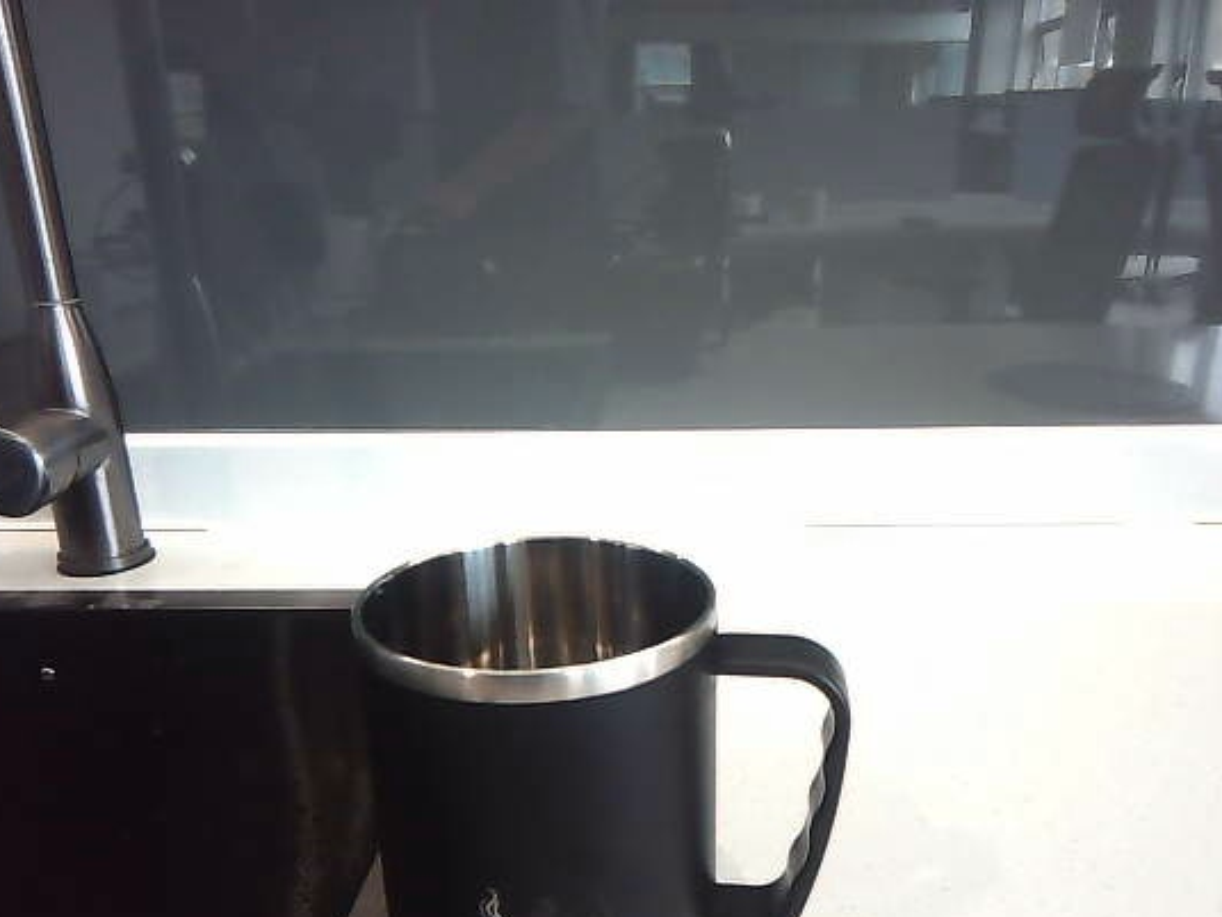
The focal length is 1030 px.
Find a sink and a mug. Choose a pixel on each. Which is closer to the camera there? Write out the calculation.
Sink: at (135, 776), depth ≈ 40.8 cm
Mug: at (543, 776), depth ≈ 21.1 cm
Depths: 21.1 < 40.8
Closer: mug
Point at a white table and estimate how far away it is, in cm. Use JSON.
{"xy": [1070, 776], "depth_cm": 36.9}
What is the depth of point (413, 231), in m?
0.587
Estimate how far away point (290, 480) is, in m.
0.614
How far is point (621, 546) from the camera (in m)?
0.269
